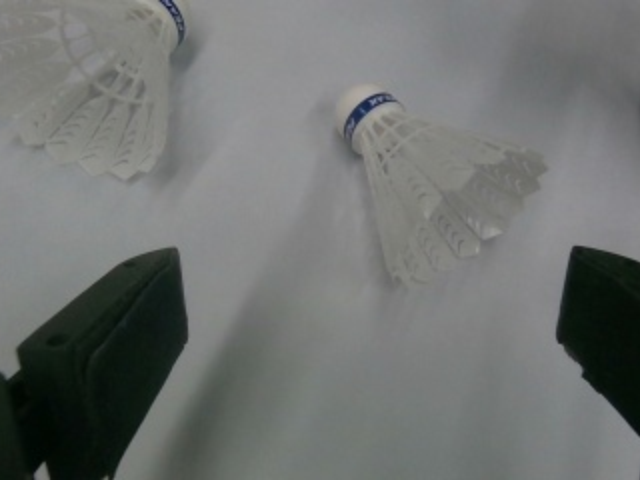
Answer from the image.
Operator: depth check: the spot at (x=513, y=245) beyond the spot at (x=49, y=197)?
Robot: yes
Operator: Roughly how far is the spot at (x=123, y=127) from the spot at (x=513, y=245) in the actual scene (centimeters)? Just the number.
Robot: 16.8
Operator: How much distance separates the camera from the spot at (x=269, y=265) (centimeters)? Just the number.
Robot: 16.3
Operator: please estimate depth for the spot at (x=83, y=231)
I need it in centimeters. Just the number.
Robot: 15.5
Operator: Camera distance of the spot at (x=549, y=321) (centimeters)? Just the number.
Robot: 17.5
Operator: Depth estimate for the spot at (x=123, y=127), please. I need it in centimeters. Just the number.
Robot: 17.2
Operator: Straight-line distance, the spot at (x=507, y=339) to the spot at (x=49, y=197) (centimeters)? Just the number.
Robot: 18.0
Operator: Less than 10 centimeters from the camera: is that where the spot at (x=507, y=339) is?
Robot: no
